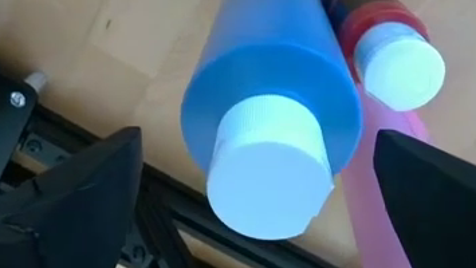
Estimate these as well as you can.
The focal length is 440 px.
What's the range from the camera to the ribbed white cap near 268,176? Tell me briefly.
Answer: Maybe 10cm.
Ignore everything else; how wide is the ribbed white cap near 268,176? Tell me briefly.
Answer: Close to 3cm.
